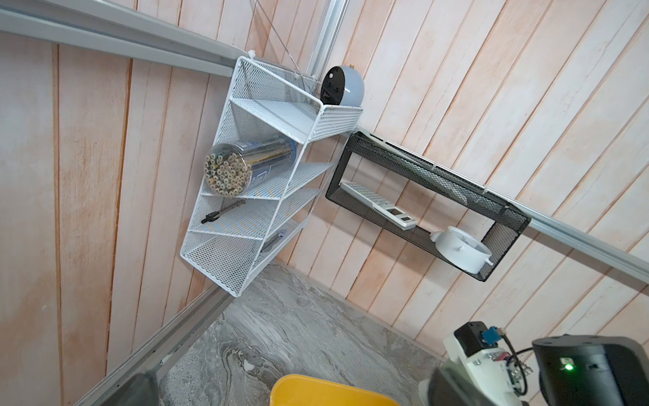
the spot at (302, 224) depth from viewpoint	24.9 inches.
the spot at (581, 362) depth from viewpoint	9.2 inches.
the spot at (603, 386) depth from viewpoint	8.8 inches.
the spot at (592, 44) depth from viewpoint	21.8 inches.
